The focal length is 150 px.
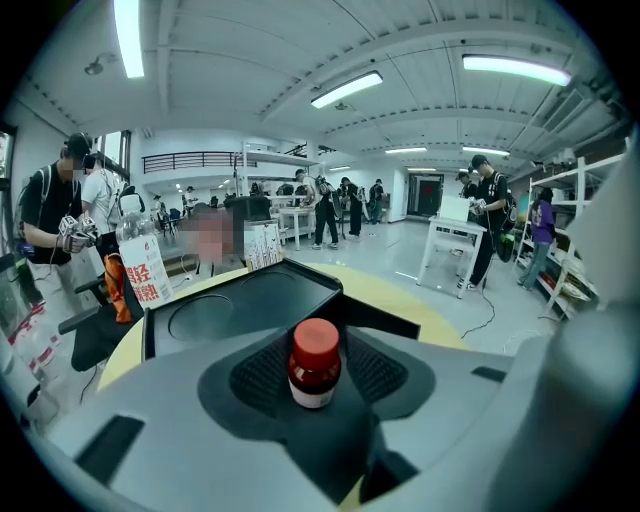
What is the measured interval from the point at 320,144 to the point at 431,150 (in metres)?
3.464

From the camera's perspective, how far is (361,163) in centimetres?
482.3

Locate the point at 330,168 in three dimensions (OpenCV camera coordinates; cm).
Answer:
(40.9, -322.6, 510.0)

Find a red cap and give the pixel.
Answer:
(314, 365)

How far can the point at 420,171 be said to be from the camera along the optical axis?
4.761m

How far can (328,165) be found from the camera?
5.064m

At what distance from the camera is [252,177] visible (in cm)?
247.3

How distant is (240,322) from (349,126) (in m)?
4.496

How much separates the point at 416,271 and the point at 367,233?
2.368 m

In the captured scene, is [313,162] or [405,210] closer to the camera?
[313,162]

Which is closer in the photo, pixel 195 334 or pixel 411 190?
pixel 195 334

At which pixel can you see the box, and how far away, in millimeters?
(231, 299), 188 millimeters

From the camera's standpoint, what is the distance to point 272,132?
287.6 centimetres

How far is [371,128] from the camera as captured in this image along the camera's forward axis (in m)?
2.885

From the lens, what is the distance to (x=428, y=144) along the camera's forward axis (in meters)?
3.447

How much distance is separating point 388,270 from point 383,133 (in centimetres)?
382.3

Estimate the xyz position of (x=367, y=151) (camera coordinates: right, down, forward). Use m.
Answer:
(1.680, -3.658, 4.537)

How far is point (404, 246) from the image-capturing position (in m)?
3.062

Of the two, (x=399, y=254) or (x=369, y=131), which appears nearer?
(x=399, y=254)
